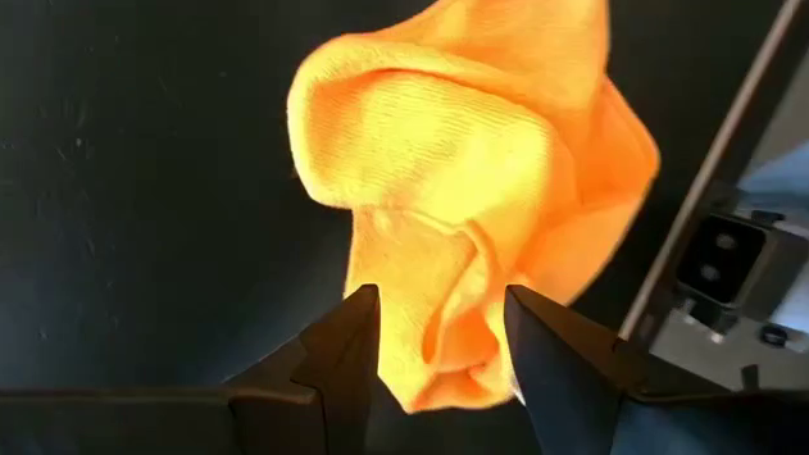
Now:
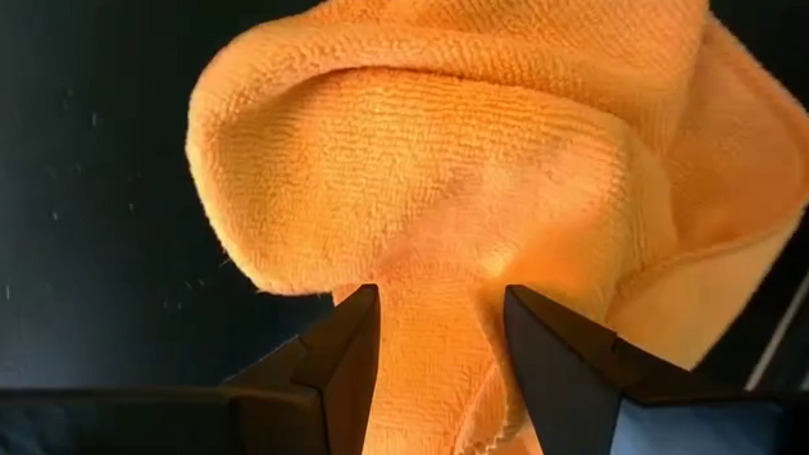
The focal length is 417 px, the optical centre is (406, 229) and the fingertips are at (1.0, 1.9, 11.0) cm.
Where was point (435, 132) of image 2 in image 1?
[441, 112]
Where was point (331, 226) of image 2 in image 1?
[367, 161]
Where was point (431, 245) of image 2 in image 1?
[427, 183]
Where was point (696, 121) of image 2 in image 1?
[591, 135]
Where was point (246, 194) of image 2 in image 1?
[318, 133]
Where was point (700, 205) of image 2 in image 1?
[589, 185]
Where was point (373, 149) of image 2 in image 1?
[404, 118]
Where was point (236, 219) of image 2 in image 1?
[309, 148]
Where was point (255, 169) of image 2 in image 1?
[328, 119]
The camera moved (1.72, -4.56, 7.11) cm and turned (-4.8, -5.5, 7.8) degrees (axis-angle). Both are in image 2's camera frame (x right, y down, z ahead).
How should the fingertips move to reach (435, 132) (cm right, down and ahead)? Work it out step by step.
Same point in image 1: (441, 112)
Lens distortion: small
With the camera's turn undone = (441, 112) rotated by (4.8, 5.5, -7.8) degrees = (464, 65)
Parallax in y = 65 − 132 = -67 px
Pixels from centre = 65 − 229 = -164 px
Depth = (focal length × move down − pixels from centre × move ahead) / parallax = (417 × (-4.56) − (-164) × 7.11) / (-67) = (-1901.52 − (-1166.04)) / (-67) = -735.48 / (-67) = 11.0 cm
Right of the camera = (x − centre x) × depth / focal length = (435 − 406) × 11.0 / 417 = 0.8 cm
Down from the camera = (y − centre y) × depth / focal length = (132 − 229) × 11.0 / 417 = -2.6 cm
Offset = (right, down, depth) − fingertips = (0.8, -2.6, 11.0) − (1.0, 1.9, 11.0) = (-0.2, -4.5, 0.0) cm
Between the fingers? no
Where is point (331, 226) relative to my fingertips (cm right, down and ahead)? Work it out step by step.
Same point in image 1: (367, 161)
Lens distortion: small
With the camera's turn undone = (367, 161) rotated by (4.8, 5.5, -7.8) degrees = (395, 128)
Parallax in y = 128 − 226 = -98 px
Pixels from centre = 128 − 229 = -101 px
Depth = (focal length × move down − pixels from centre × move ahead) / parallax = (417 × (-4.56) − (-101) × 7.11) / (-98) = (-1901.52 − (-718.11)) / (-98) = -1183.41 / (-98) = 12.1 cm
Right of the camera = (x − centre x) × depth / focal length = (331 − 406) × 12.1 / 417 = -2.2 cm
Down from the camera = (y − centre y) × depth / focal length = (226 − 229) × 12.1 / 417 = -0.1 cm
Offset = (right, down, depth) − fingertips = (-2.2, -0.1, 12.1) − (1.0, 1.9, 11.0) = (-3.2, -2.0, 1.1) cm
Between the fingers? no
